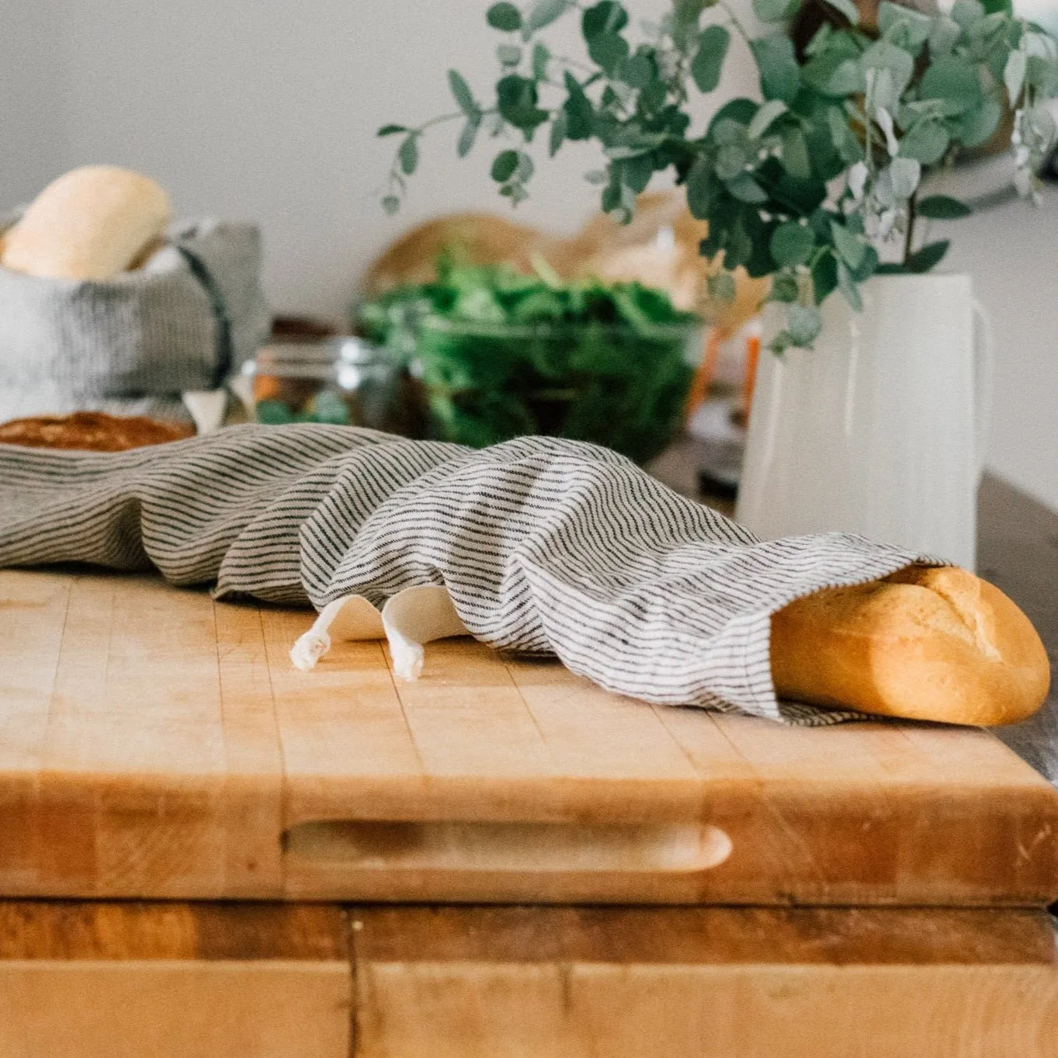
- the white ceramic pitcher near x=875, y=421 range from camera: 1.36 m
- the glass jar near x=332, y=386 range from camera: 1.67 m
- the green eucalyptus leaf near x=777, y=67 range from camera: 1.29 m
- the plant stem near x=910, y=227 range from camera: 1.36 m
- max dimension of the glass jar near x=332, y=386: 0.14 m
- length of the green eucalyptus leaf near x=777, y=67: 0.04 m
